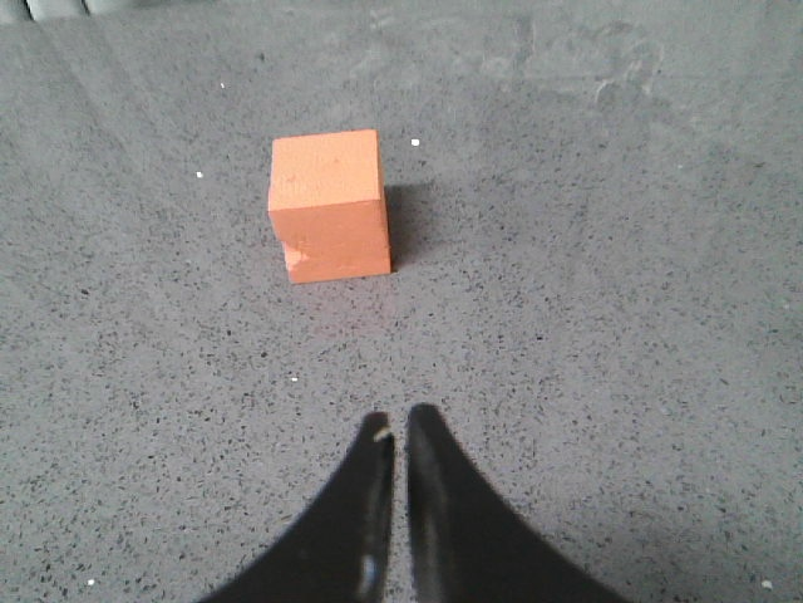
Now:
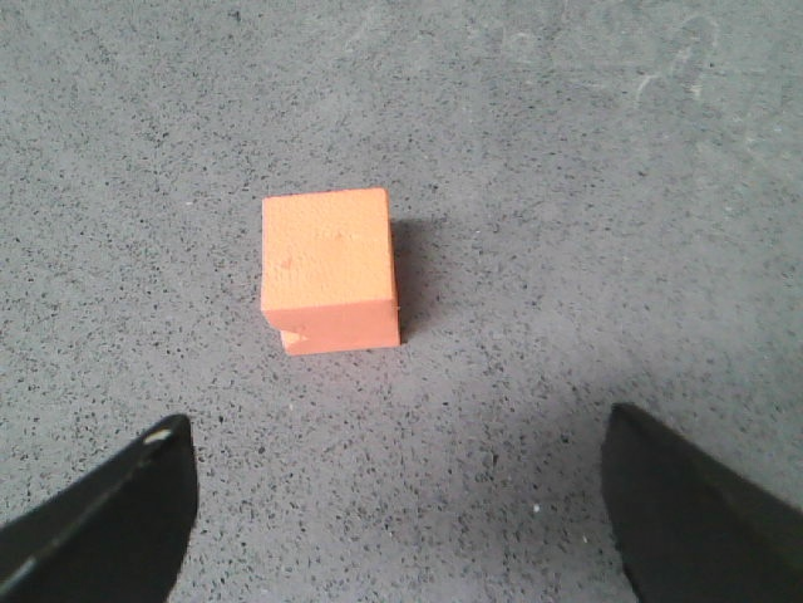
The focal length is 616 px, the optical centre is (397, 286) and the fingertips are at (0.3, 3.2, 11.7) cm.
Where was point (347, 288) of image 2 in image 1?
[341, 192]
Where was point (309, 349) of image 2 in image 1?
[310, 275]
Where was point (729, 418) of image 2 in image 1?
[689, 315]
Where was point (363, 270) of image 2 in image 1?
[355, 181]
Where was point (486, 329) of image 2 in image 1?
[467, 259]
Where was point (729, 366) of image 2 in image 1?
[687, 277]
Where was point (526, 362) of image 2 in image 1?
[503, 281]
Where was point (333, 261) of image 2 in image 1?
[330, 176]
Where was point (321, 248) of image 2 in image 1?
[321, 168]
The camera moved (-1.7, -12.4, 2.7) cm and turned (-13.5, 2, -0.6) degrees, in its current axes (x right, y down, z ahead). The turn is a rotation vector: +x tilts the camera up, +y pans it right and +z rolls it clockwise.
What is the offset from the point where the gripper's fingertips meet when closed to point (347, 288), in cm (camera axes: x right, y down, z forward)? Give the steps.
In image 1: (341, 192)
Lens distortion: small
With the camera's turn undone = (341, 192) rotated by (13.5, -2, 0.6) degrees = (316, 33)
Parallax in y = 33 - 288 = -255 px
Pixels from centre = 33 - 286 = -253 px
Depth = (focal length · move down - pixels from centre · move ahead) / parallax = (616 · (-12.4) - (-253) · 2.7) / (-255) = (-7638.4 - (-683.1)) / (-255) = -6955.3 / (-255) = 27.3 cm
Right of the camera = (x - centre x) · depth / focal length = (347 - 397) · 27.3 / 616 = -2.2 cm
Down from the camera = (y - centre y) · depth / focal length = (288 - 286) · 27.3 / 616 = 0.1 cm
From the fingertips = (right, down, depth) - fingertips = (-2.2, 0.1, 27.3) - (0.3, 3.2, 11.7) = (-2.5, -3.1, 15.6) cm
Between the fingers? no
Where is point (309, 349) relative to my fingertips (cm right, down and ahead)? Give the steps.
In image 1: (310, 275)
Lens distortion: small
With the camera's turn undone = (310, 275) rotated by (13.5, -2, 0.6) degrees = (285, 125)
Parallax in y = 125 - 349 = -224 px
Pixels from centre = 125 - 286 = -161 px
Depth = (focal length · move down - pixels from centre · move ahead) / parallax = (616 · (-12.4) - (-161) · 2.7) / (-224) = (-7638.4 - (-434.7)) / (-224) = -7203.7 / (-224) = 32.2 cm
Right of the camera = (x - centre x) · depth / focal length = (309 - 397) · 32.2 / 616 = -4.6 cm
Down from the camera = (y - centre y) · depth / focal length = (349 - 286) · 32.2 / 616 = 3.3 cm
From the fingertips = (right, down, depth) - fingertips = (-4.6, 3.3, 32.2) - (0.3, 3.2, 11.7) = (-4.9, 0.1, 20.5) cm
Between the fingers? no
